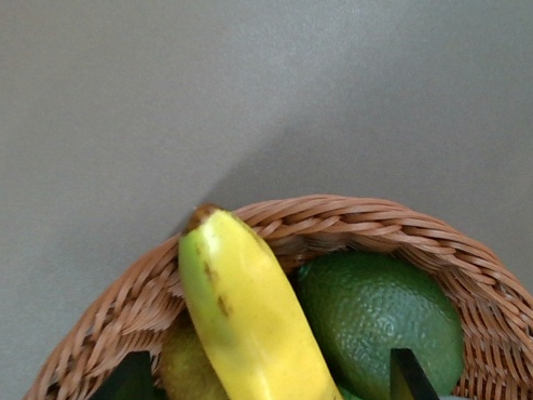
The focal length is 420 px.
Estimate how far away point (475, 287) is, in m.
0.186
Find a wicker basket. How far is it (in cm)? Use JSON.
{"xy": [513, 377], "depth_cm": 20.4}
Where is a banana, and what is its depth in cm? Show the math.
Position in the image: (246, 312)
Opposite edges: (216, 371), (308, 324)
Span in pixels = √((308 − 216)² + (371 − 324)²) = 103 px
Real span ≈ 3.6 cm
Depth = focal length × real span / span in pixels = 420 × 3.6 / 103 = 14.7 cm
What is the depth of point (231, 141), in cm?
22.9
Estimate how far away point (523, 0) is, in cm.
24.5
